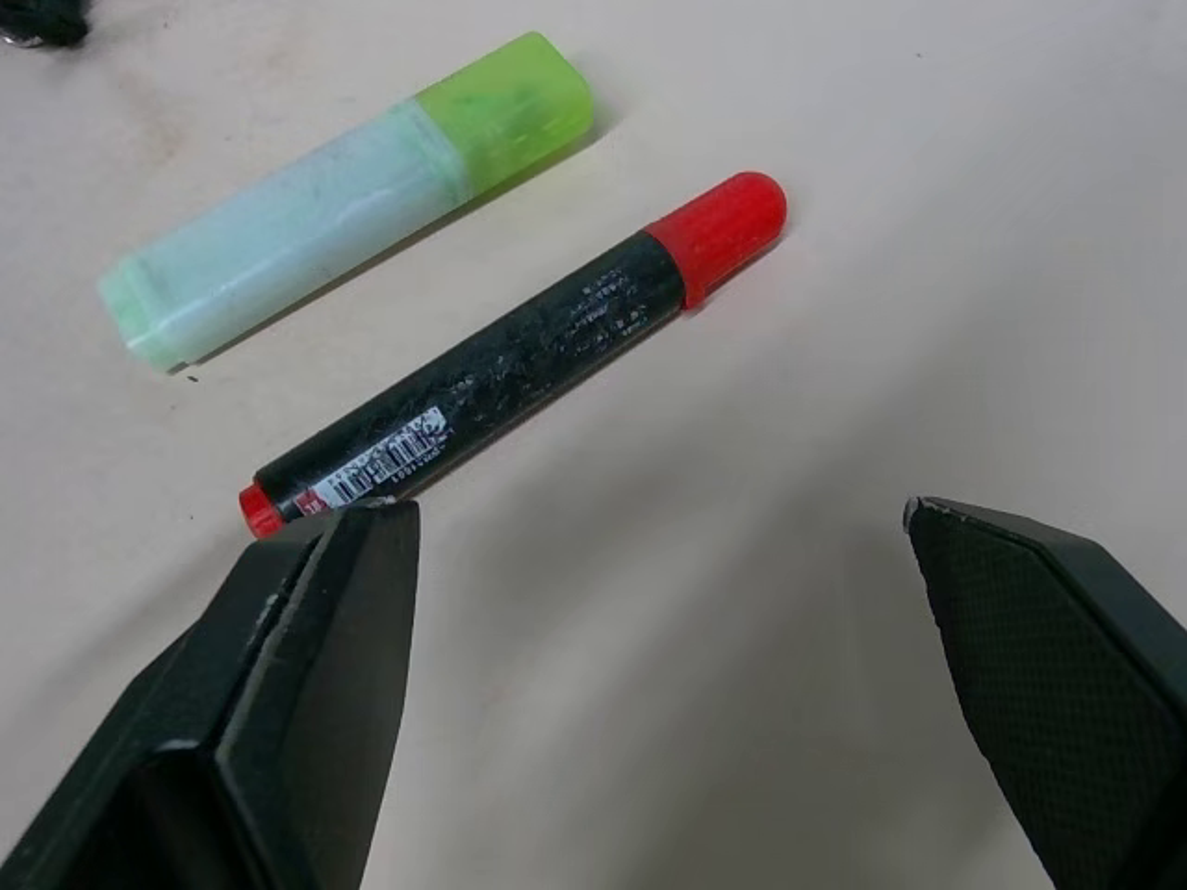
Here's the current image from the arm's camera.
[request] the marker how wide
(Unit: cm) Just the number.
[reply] 1.7
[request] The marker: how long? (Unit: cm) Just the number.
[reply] 11.4
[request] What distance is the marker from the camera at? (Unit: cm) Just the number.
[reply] 12.7
